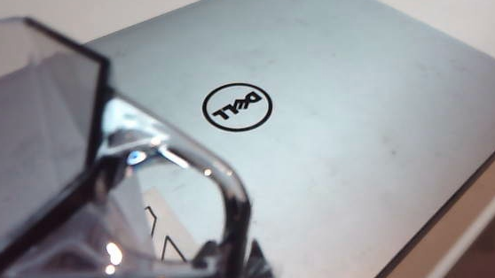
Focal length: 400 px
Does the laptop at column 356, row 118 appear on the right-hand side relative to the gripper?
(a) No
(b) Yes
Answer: b
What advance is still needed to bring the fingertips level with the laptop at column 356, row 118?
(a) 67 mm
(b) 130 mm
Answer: b
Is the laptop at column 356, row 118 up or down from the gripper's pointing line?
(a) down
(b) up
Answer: a
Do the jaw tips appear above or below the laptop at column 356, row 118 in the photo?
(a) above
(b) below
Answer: b
